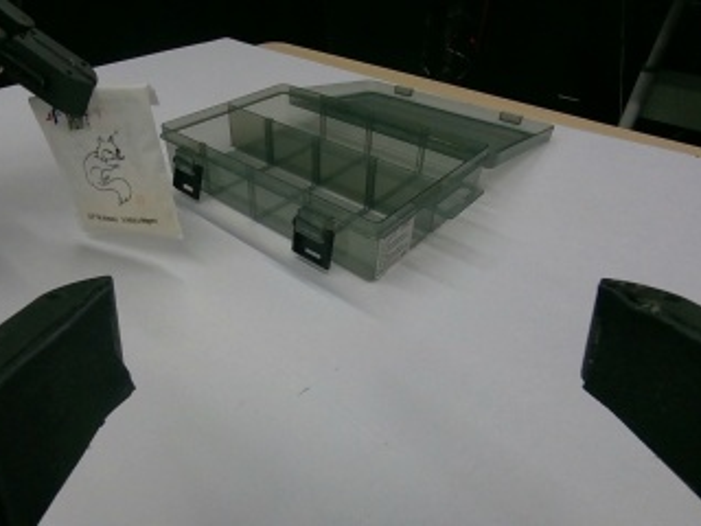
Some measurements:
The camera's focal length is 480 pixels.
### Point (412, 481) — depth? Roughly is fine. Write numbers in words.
Eighteen centimetres.

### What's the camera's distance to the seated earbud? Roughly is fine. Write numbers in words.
Not visible.

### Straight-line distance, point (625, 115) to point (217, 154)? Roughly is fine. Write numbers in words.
One hundred fifty-nine centimetres.

